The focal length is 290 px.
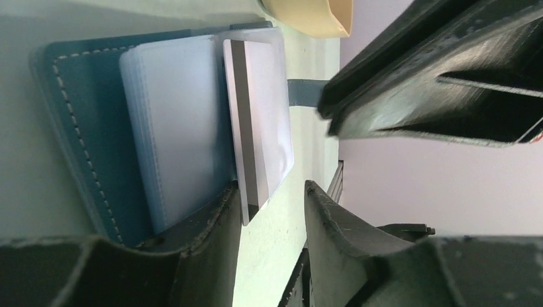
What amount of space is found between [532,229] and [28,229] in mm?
835

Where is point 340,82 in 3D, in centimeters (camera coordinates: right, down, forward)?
(2.3, -2.3, 9.3)

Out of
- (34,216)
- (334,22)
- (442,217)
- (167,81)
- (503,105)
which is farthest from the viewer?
(442,217)

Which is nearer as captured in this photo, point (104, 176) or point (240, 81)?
point (104, 176)

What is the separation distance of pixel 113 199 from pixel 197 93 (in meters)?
0.046

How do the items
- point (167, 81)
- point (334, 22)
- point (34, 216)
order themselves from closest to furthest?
point (34, 216), point (167, 81), point (334, 22)

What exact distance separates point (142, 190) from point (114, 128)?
0.070ft

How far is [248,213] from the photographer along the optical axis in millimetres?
145

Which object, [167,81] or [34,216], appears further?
[167,81]

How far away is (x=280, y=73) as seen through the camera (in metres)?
0.173

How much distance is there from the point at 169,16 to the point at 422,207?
71.1 cm

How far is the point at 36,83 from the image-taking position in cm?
6.2

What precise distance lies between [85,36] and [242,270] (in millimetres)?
148

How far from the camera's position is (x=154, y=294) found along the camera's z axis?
5.0 cm

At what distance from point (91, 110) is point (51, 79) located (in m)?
0.012

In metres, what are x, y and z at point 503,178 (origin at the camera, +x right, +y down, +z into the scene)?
(0.496, 0.054, 0.594)

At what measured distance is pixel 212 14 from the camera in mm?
131

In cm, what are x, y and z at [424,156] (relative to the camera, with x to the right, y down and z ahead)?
(34.7, 0.7, 63.5)

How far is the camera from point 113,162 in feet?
0.259

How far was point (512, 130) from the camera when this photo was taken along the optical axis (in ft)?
0.360

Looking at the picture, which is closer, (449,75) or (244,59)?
(449,75)

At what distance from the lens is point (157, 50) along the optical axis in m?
0.082

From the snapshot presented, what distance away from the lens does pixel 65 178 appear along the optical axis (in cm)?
7.2
